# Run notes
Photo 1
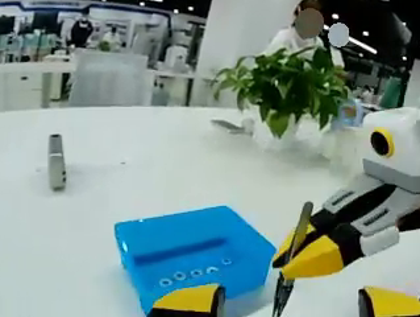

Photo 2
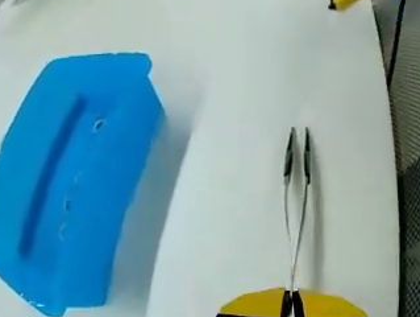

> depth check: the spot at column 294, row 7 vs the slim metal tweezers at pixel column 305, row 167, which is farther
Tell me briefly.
The spot at column 294, row 7, by depth.
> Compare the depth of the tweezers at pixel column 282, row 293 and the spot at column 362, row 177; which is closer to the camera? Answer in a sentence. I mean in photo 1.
The tweezers at pixel column 282, row 293 are the nearer one.
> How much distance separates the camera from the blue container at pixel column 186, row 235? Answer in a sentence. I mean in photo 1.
It's about 37.1 cm away.
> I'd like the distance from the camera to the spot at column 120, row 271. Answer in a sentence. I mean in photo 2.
I'd say 16.9 cm.
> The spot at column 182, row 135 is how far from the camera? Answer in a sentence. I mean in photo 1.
The spot at column 182, row 135 sits about 86.4 cm away.
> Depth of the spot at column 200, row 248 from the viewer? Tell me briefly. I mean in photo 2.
Close to 16.3 cm.
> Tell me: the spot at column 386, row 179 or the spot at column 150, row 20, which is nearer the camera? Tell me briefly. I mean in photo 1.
The spot at column 386, row 179, it seems.
